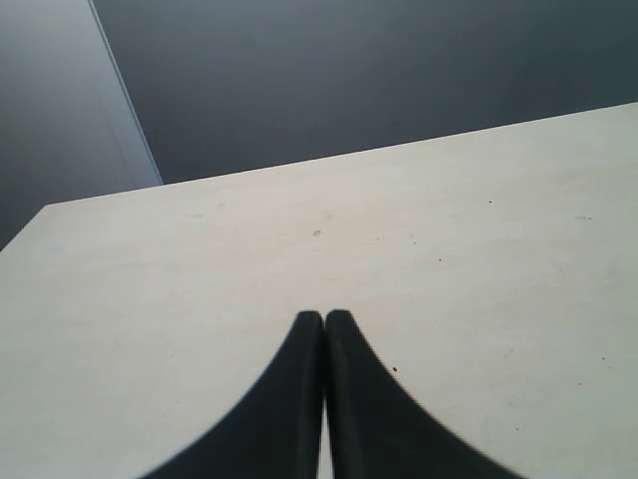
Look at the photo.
Distance, the point at (212, 332) to the point at (95, 397)? Report lengths in inches. 3.9
Estimate the real-world distance between the point at (205, 29) and the point at (434, 43). Report lengths in inches. 17.0
Depth reading at the point at (205, 29)? Report lengths in inches. 36.1
Is the point at (434, 43) less than 50 inches away from where the picture was taken? yes
What is the distance between the camera and the point at (212, 332)? Report lengths in inches. 16.7
Can you estimate how far the point at (170, 180) is from the point at (254, 65)? Report lengths in inches. 12.3
